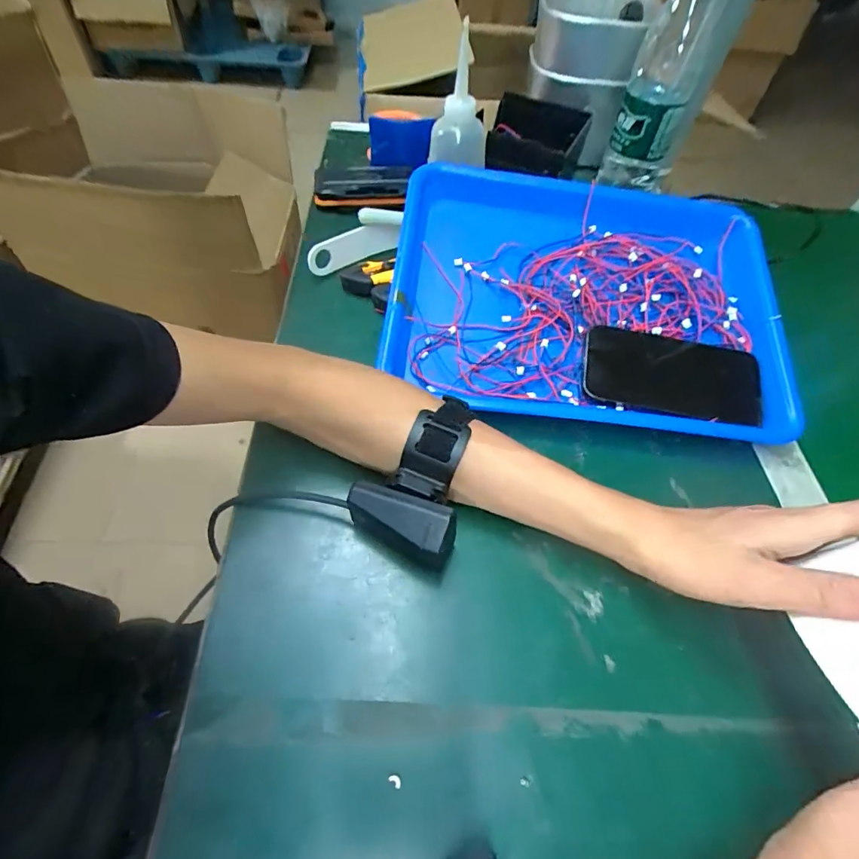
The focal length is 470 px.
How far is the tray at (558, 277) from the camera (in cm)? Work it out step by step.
Opposite edges: (387, 304), (792, 360)
Physical size ≈ 36.1 cm
Size in pixels = √((792 − 387)² + (360 − 304)²) = 409 px
Distance from the camera = focal length × physical size ÷ size in pixels = 470 × 36.1 ÷ 409 = 41.5 cm
